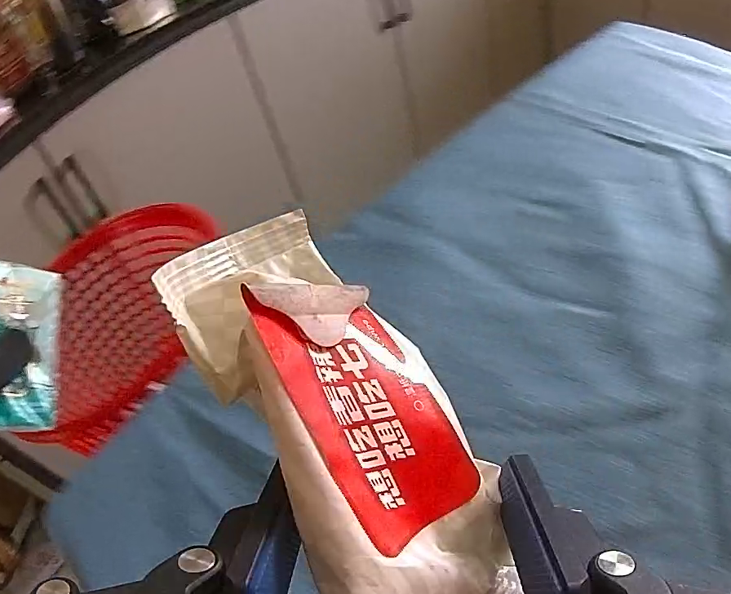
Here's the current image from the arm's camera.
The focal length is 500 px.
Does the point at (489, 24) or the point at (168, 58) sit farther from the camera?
The point at (489, 24).

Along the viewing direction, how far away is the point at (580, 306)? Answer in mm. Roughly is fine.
230 millimetres.

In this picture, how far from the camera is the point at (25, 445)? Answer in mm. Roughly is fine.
767 millimetres.

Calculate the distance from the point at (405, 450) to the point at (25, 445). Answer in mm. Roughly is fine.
973 millimetres.

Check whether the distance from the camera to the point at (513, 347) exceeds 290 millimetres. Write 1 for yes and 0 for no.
0

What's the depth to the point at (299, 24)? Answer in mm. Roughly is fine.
863 millimetres.

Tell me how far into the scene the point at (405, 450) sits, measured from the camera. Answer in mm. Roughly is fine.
97 millimetres.

